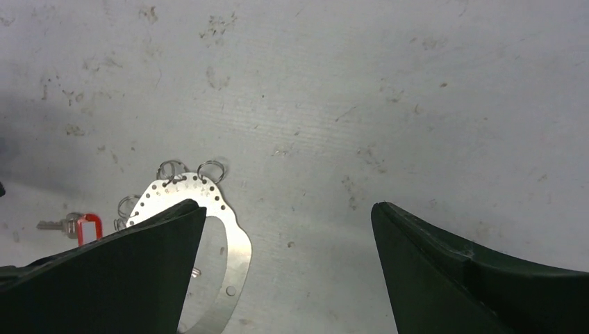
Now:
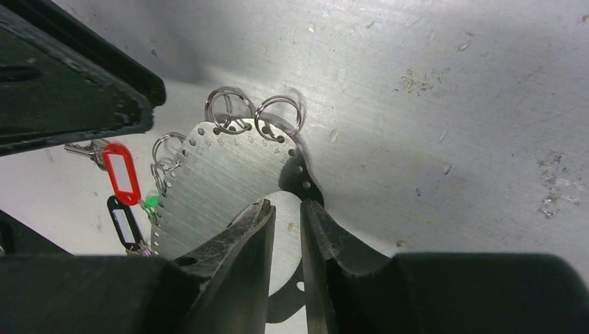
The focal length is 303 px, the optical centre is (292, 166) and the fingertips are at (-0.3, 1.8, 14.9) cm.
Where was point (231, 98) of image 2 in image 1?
[174, 164]
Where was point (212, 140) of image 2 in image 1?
[162, 191]
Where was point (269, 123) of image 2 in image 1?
[198, 175]
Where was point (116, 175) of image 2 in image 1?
[83, 238]
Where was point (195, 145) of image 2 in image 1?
[149, 197]
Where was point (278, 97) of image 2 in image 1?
[209, 161]
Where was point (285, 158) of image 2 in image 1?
[208, 193]
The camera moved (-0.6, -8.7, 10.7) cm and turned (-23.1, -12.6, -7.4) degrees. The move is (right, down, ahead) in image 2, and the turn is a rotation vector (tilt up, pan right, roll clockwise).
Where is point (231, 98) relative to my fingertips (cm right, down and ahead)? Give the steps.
Same point in image 1: (174, 164)
Lens distortion: small
Without the rotation = (174, 164) rotated by (23.1, 12.6, 7.4) degrees = (248, 26)
Shift in y = 26 − 98 = -72 px
Pixels from centre = 26 − 166 = -140 px
Depth = (focal length × move down − pixels from centre × move ahead) ÷ shift = (303 × (-8.7) − (-140) × 10.7) ÷ (-72) = (-2636.1 − (-1498)) ÷ (-72) = -1138.1 ÷ (-72) = 15.8 cm
Right of the camera = (x − centre x) × depth ÷ focal length = (231 − 292) × 15.8 ÷ 303 = -3.2 cm
Down from the camera = (y − centre y) × depth ÷ focal length = (98 − 166) × 15.8 ÷ 303 = -3.5 cm
From the fingertips = (right, down, depth) − fingertips = (-3.2, -3.5, 15.8) − (-0.3, 1.8, 14.9) = (-2.9, -5.3, 0.9) cm
Between the fingers? no
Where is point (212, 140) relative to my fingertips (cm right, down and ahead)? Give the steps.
Same point in image 1: (162, 191)
Lens distortion: small
Without the rotation = (162, 191) rotated by (23.1, 12.6, 7.4) degrees = (237, 55)
Shift in y = 55 − 140 = -85 px
Pixels from centre = 55 − 166 = -111 px
Depth = (focal length × move down − pixels from centre × move ahead) ÷ shift = (303 × (-8.7) − (-111) × 10.7) ÷ (-85) = (-2636.1 − (-1187.7)) ÷ (-85) = -1448.4 ÷ (-85) = 17.0 cm
Right of the camera = (x − centre x) × depth ÷ focal length = (212 − 292) × 17.0 ÷ 303 = -4.5 cm
Down from the camera = (y − centre y) × depth ÷ focal length = (140 − 166) × 17.0 ÷ 303 = -1.5 cm
From the fingertips = (right, down, depth) − fingertips = (-4.5, -1.5, 17.0) − (-0.3, 1.8, 14.9) = (-4.2, -3.3, 2.1) cm
Between the fingers? no
